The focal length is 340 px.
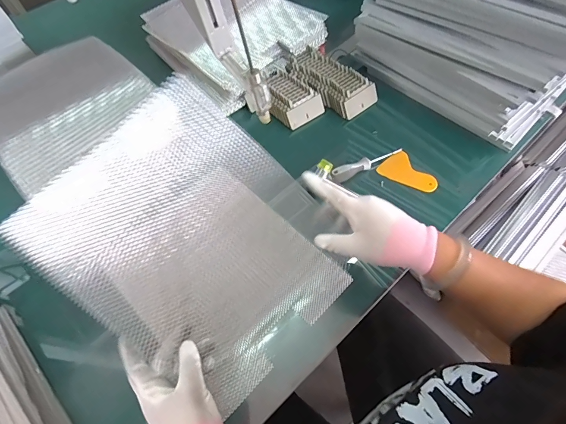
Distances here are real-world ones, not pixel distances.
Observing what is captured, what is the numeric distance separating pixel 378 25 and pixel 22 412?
80.2 centimetres

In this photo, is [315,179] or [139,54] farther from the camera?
[139,54]

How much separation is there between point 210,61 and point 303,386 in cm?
95.0

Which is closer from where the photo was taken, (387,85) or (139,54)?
(387,85)

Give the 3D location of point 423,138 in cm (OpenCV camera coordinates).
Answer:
(30.8, -16.2, 73.7)

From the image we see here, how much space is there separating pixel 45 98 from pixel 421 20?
0.73 meters

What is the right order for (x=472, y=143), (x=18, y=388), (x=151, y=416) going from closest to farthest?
(x=151, y=416) → (x=18, y=388) → (x=472, y=143)

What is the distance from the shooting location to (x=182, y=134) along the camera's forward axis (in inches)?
18.69

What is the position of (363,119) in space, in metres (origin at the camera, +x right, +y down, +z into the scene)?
(0.200, -0.231, 0.840)

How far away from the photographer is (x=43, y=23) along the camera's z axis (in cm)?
95.3

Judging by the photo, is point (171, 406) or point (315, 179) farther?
point (315, 179)

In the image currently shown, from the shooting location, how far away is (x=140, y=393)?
350mm

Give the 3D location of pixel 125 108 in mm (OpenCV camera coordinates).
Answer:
(-283, -186, 603)

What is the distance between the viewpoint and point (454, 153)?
2.294ft

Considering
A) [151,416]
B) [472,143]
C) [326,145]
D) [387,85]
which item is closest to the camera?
[151,416]

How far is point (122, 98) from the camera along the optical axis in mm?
611

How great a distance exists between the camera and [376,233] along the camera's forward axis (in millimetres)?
403

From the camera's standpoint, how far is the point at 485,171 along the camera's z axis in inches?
27.38

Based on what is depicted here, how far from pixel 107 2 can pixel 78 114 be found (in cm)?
60.6

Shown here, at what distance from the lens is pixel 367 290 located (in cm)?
66.7

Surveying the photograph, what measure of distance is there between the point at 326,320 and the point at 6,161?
2.065 ft

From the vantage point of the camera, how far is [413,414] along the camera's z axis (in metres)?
0.29

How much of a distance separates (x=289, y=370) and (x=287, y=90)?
551 millimetres
